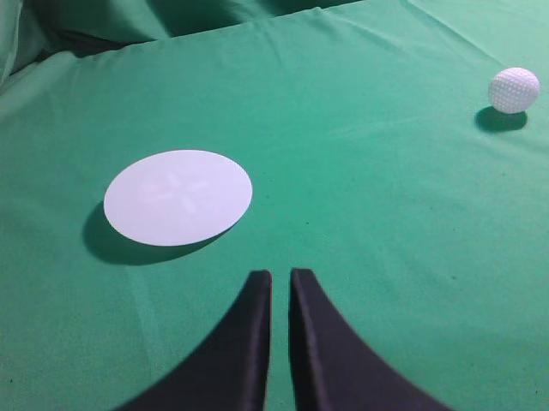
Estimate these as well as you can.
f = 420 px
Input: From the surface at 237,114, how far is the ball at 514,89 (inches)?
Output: My estimate is 10.2in.
